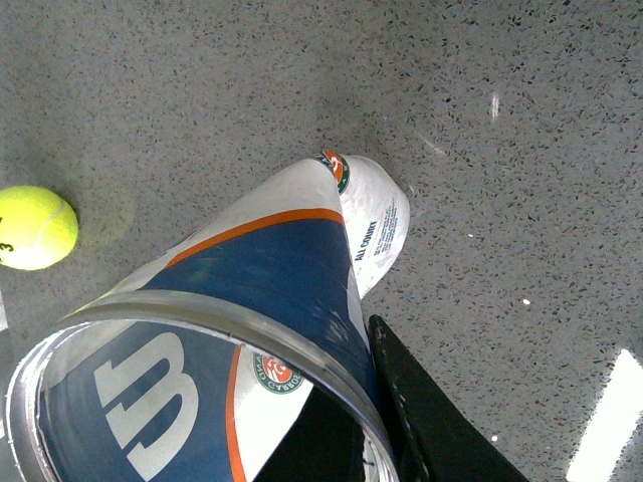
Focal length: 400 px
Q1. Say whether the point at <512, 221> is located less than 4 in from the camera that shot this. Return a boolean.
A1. false

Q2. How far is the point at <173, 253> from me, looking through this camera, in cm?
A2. Estimated at 8.5 cm.

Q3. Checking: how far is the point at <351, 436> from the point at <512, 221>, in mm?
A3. About 209 mm apart.

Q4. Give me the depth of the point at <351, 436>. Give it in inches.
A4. It's about 2.4 in away.

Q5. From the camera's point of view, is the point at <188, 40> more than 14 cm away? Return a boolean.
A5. true

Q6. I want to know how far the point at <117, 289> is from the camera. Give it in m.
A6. 0.072 m.

